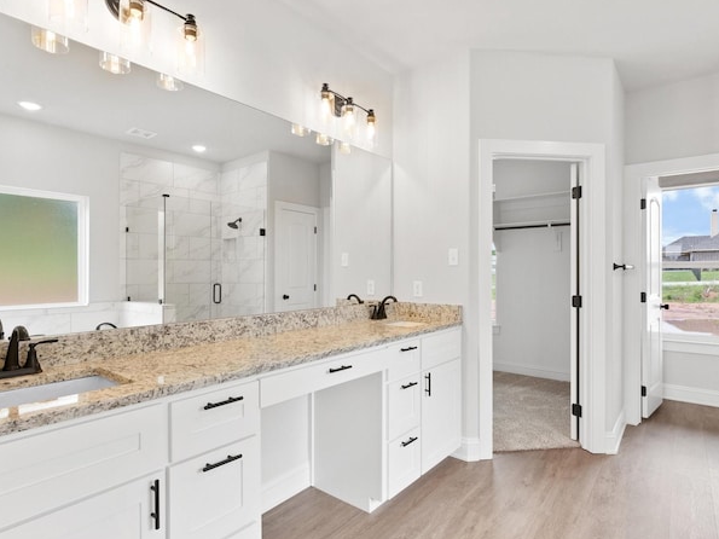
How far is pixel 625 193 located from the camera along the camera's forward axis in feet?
11.9

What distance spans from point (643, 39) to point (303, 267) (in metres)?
2.64

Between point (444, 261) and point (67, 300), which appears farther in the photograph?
point (444, 261)

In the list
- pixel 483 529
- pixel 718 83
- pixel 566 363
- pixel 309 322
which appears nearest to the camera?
pixel 483 529

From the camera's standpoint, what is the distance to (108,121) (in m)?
1.79

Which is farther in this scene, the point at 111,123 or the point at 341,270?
the point at 341,270

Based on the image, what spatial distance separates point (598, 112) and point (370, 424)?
2.61 m

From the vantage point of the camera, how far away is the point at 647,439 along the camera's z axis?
3.21 metres

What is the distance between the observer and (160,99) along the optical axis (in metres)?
1.92

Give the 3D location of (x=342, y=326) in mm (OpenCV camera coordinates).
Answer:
(-106, 363, 2727)

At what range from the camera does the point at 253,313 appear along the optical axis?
228cm

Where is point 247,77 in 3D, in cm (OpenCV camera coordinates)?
(-58, -99, 224)

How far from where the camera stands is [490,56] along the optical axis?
293cm

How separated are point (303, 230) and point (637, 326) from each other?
113 inches

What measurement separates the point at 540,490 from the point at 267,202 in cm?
224

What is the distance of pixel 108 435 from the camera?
1.18 metres

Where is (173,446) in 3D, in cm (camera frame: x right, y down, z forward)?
(-57, 55, 133)

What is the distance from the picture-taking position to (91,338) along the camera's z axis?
65.9 inches

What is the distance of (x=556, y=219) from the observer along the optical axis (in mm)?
4687

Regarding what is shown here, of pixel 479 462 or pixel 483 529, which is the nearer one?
pixel 483 529

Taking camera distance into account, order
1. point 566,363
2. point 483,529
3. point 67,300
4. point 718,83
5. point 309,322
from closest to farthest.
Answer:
point 67,300, point 483,529, point 309,322, point 718,83, point 566,363

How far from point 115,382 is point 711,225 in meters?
5.14

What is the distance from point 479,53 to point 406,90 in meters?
0.56
